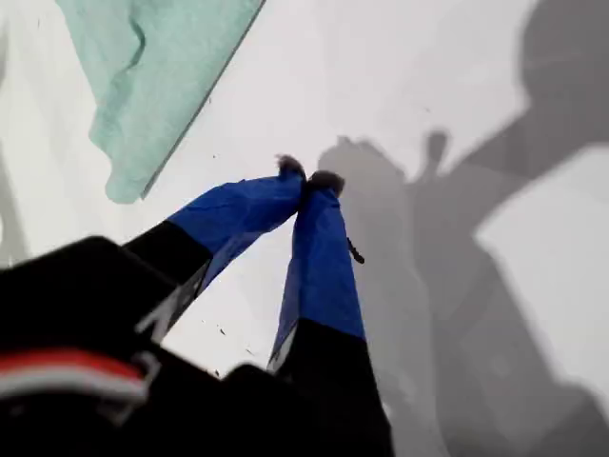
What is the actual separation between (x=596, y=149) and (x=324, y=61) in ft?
0.361

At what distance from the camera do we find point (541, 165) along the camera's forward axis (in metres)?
0.155

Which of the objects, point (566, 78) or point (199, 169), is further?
point (199, 169)

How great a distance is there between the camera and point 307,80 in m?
0.210

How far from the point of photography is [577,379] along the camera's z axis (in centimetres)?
16.1

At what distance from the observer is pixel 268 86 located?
0.226 m

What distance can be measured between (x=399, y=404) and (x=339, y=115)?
13.1 cm

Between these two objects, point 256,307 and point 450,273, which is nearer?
point 450,273

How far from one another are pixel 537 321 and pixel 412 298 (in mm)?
48

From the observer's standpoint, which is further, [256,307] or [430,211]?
[256,307]

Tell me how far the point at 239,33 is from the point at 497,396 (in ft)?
0.646

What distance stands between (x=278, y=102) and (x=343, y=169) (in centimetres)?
4.9

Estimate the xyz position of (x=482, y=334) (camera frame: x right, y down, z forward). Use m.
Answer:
(0.069, 0.041, 0.180)

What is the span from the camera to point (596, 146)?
14.4 cm

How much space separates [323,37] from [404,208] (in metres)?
0.081

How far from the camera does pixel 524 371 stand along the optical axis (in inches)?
6.76

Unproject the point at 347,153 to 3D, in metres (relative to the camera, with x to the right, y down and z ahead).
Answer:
(0.020, -0.033, 0.203)

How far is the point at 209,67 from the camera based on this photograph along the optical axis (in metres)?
0.244

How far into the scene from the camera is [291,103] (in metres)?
0.218

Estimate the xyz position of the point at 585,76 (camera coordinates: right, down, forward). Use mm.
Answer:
(86, -46, 142)

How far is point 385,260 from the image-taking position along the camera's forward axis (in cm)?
20.1
